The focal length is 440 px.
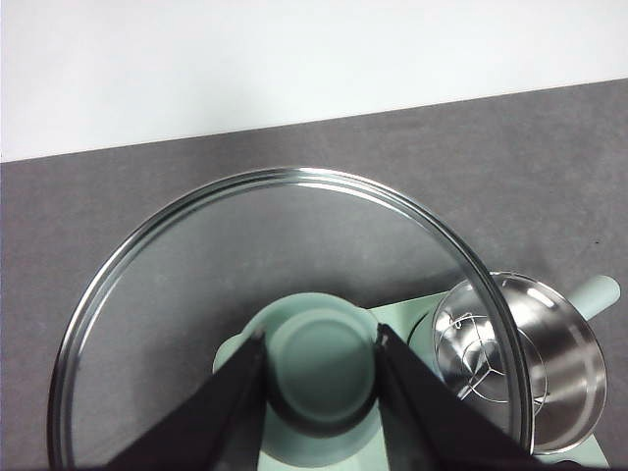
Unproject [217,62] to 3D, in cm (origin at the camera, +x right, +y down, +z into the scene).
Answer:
(-12.4, -20.7, 53.1)

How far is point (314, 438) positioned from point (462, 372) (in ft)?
1.145

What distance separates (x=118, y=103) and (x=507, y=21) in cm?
52.4

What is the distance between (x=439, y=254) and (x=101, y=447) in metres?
0.441

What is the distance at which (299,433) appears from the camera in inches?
4.17

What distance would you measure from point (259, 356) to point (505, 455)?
5.6 cm

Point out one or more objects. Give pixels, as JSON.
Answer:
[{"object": "small steamer", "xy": [530, 357]}, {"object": "glass lid", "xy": [177, 293]}]

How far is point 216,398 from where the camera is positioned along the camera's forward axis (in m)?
0.085

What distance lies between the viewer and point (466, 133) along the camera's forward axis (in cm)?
70.1

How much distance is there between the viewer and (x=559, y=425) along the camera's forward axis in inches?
15.31

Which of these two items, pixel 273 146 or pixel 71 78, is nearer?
pixel 71 78

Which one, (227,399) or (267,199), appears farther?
(267,199)

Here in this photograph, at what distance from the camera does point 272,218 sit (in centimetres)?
52.9

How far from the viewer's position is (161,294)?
0.515 m

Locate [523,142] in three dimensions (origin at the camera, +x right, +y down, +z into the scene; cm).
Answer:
(31.8, -14.7, 70.6)

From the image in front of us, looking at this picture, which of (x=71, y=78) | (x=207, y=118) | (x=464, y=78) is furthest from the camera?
(x=464, y=78)

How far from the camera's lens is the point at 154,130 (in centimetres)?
59.8

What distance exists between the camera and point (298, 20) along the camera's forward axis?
1.686ft
